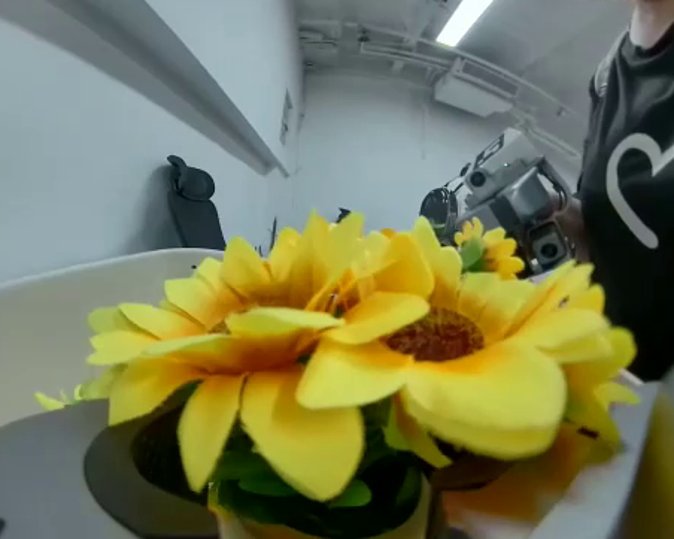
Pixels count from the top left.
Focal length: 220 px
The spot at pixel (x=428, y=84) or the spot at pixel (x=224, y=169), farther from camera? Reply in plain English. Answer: Farther: the spot at pixel (x=428, y=84)
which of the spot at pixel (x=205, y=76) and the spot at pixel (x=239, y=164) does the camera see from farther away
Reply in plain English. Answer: The spot at pixel (x=239, y=164) is further.
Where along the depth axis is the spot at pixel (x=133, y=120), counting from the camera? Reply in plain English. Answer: Looks like 1.6 feet.
